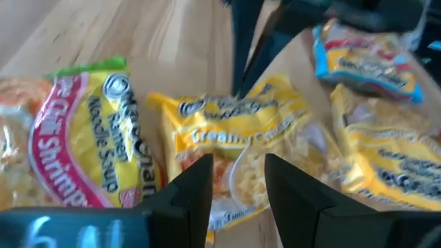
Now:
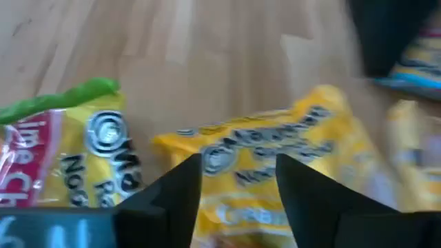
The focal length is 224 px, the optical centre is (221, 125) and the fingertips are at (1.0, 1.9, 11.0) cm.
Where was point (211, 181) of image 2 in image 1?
[186, 119]
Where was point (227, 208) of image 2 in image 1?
[195, 131]
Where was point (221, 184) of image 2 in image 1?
[192, 119]
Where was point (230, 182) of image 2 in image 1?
[199, 118]
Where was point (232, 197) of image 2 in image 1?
[200, 126]
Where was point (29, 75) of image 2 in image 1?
[64, 64]
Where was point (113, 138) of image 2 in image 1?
[120, 88]
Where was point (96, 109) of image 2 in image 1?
[111, 73]
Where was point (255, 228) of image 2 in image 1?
[215, 144]
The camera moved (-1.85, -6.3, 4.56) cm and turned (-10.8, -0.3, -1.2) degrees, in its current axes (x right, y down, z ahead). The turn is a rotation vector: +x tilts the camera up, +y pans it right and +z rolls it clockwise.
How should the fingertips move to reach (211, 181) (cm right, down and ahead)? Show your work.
Same point in image 1: (186, 119)
Lens distortion: small
Corrected for the turn = (186, 119) rotated by (10.8, 0.3, 1.2) degrees = (187, 75)
Disparity in y = 75 − 181 = -106 px
Pixels from centre = 75 − 125 = -50 px
Depth = (focal length × move down − pixels from centre × move ahead) ÷ disparity = (224 × (-6.3) − (-50) × 4.56) ÷ (-106) = (-1411.2 − (-228)) ÷ (-106) = -1183.2 ÷ (-106) = 11.2 cm
Right of the camera = (x − centre x) × depth ÷ focal length = (211 − 221) × 11.2 ÷ 224 = -0.5 cm
Down from the camera = (y − centre y) × depth ÷ focal length = (181 − 125) × 11.2 ÷ 224 = 2.8 cm
From the fingertips = (right, down, depth) − fingertips = (-0.5, 2.8, 11.2) − (1.0, 1.9, 11.0) = (-1.5, 0.9, 0.2) cm
Would closing now pinch that exact spot? yes
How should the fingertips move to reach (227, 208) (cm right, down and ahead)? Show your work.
Same point in image 1: (195, 131)
Lens distortion: small
Corrected for the turn = (195, 131) rotated by (10.8, 0.3, 1.2) degrees = (196, 88)
Disparity in y = 88 − 208 = -120 px
Pixels from centre = 88 − 125 = -37 px
Depth = (focal length × move down − pixels from centre × move ahead) ÷ disparity = (224 × (-6.3) − (-37) × 4.56) ÷ (-120) = (-1411.2 − (-168.72)) ÷ (-120) = -1242.48 ÷ (-120) = 10.4 cm
Right of the camera = (x − centre x) × depth ÷ focal length = (227 − 221) × 10.4 ÷ 224 = 0.3 cm
Down from the camera = (y − centre y) × depth ÷ focal length = (208 − 125) × 10.4 ÷ 224 = 3.9 cm
From the fingertips = (right, down, depth) − fingertips = (0.3, 3.9, 10.4) − (1.0, 1.9, 11.0) = (-0.7, 2.0, -0.6) cm
Would closing now pinch that exact spot? maybe
